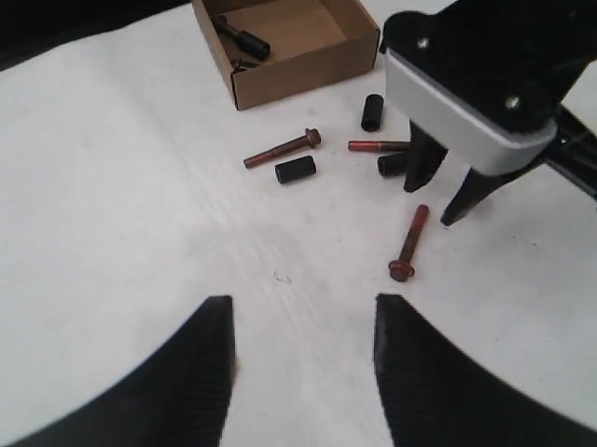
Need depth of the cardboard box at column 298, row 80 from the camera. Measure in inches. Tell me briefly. I'd estimate 17.5 inches.
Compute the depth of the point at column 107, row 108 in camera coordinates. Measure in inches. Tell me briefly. The point at column 107, row 108 sits about 17.7 inches away.
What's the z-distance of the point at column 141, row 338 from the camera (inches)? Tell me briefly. Roughly 13.1 inches from the viewpoint.
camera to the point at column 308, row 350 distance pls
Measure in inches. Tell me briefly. Its depth is about 12.9 inches.
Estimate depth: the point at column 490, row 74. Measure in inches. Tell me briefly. About 6.5 inches.
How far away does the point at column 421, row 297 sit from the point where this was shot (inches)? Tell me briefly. 13.7 inches from the camera.
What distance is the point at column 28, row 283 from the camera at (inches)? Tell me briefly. Estimated at 14.0 inches.
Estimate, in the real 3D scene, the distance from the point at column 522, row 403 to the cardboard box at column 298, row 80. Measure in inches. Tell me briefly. Close to 15.9 inches.
